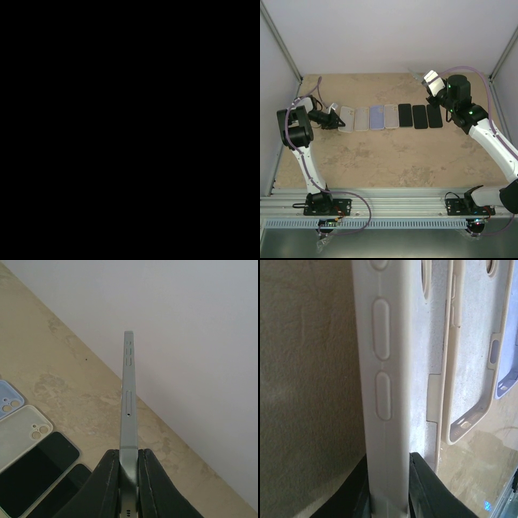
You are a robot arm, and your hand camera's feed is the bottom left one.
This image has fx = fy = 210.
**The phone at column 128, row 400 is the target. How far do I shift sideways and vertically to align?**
Left 1 mm and up 17 mm

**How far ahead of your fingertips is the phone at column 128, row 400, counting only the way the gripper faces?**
Approximately 27 mm

